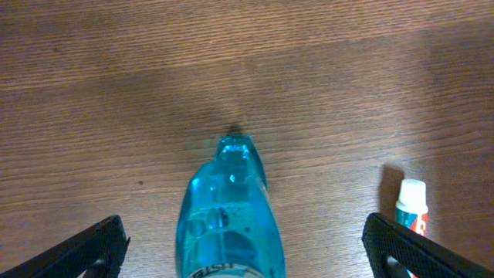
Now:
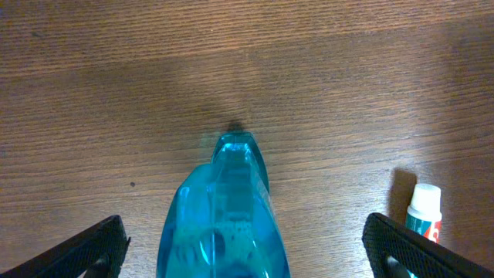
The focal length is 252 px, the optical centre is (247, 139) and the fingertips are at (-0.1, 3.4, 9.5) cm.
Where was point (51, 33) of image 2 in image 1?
[70, 49]
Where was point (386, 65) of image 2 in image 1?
[370, 69]
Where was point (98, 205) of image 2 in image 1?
[110, 202]
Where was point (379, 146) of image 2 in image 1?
[367, 144]
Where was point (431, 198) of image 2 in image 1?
[417, 192]
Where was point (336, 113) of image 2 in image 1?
[326, 114]
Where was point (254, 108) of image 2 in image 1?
[250, 111]
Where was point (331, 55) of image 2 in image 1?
[319, 62]
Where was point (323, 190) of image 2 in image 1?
[316, 186]
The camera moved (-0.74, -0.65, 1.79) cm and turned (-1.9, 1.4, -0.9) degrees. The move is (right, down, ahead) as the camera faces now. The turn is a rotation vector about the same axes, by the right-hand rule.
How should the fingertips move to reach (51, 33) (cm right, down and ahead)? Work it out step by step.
Same point in image 1: (70, 49)
Lens distortion: small
Corrected for the turn = (70, 49) rotated by (1.9, -1.4, 0.9) degrees = (60, 35)
Shift in x = 60 − 51 = 9 px, too small to triangulate
Estimated depth ≈ 17.8 cm
Right of the camera ≈ -14.1 cm
Down from the camera ≈ -7.6 cm
From the fingertips = (right, down, depth) − fingertips = (-14.1, -7.6, 17.8) − (-0.1, 3.4, 9.5) = (-14.0, -11.0, 8.3) cm
If I closed now, would that point be between the fingertips? no
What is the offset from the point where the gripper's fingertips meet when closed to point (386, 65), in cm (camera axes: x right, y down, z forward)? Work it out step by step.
Same point in image 1: (370, 69)
Lens distortion: small
Corrected for the turn = (370, 69) rotated by (1.9, -1.4, 0.9) degrees = (365, 63)
Shift in x = 365 − 386 = -21 px
Pixels from centre = 365 − 247 = 118 px
Depth = (focal length × move right − pixels from centre × move ahead) ÷ shift = (252 × (-0.74) − 118 × 1.79) ÷ (-21) = (-186.48 − 211.22) ÷ (-21) = -397.7 ÷ (-21) = 18.9 cm
Right of the camera = (x − centre x) × depth ÷ focal length = (386 − 247) × 18.9 ÷ 252 = 10.4 cm
Down from the camera = (y − centre y) × depth ÷ focal length = (65 − 139) × 18.9 ÷ 252 = -5.5 cm
From the fingertips = (right, down, depth) − fingertips = (10.4, -5.5, 18.9) − (-0.1, 3.4, 9.5) = (10.5, -8.9, 9.4) cm
If I closed now, would that point be between the fingertips? no
